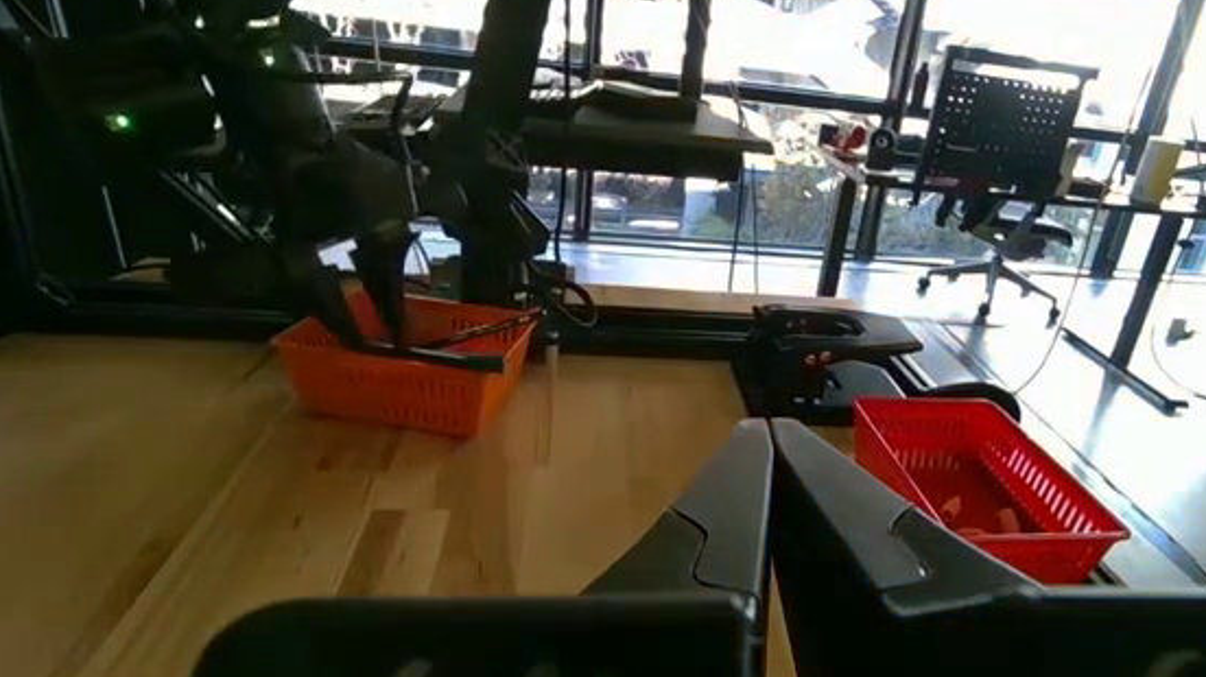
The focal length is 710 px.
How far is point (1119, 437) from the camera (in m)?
2.488
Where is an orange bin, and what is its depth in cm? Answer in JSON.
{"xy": [407, 365], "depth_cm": 46.4}
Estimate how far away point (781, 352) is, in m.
0.562
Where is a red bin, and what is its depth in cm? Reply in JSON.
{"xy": [990, 488], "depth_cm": 49.5}
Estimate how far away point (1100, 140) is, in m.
3.657
